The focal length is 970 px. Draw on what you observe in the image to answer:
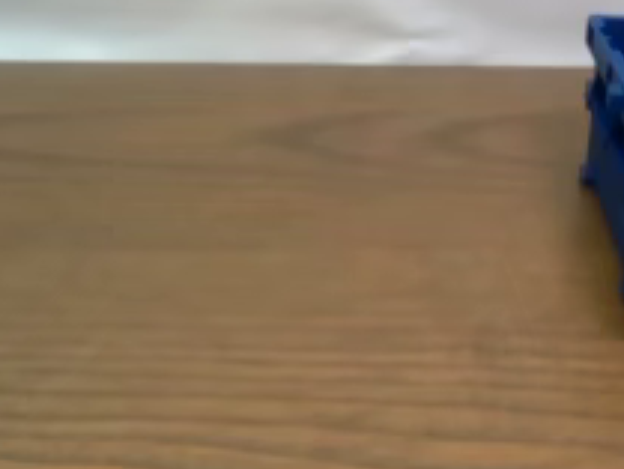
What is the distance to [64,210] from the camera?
486 millimetres

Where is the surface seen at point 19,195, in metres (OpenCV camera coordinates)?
(-0.138, -0.019, 0.499)

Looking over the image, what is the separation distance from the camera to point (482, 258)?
0.436m

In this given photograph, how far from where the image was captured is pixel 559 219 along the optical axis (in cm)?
46.0

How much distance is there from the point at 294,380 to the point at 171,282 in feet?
0.280

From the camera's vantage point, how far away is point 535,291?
1.358ft

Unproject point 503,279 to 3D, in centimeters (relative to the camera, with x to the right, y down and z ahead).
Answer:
(8.5, 2.0, 42.2)

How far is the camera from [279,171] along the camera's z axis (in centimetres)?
51.1

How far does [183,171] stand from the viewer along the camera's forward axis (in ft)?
1.687

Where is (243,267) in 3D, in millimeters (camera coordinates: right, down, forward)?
(-28, 14, 440)

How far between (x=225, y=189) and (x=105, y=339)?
12.1 cm

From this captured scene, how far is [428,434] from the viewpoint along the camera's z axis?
346 mm

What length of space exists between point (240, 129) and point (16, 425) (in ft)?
0.770

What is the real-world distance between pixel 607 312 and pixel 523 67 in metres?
0.259

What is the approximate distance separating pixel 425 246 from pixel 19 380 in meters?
0.178

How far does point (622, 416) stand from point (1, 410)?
22.5cm

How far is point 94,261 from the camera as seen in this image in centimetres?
44.8

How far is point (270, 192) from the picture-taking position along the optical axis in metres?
0.493
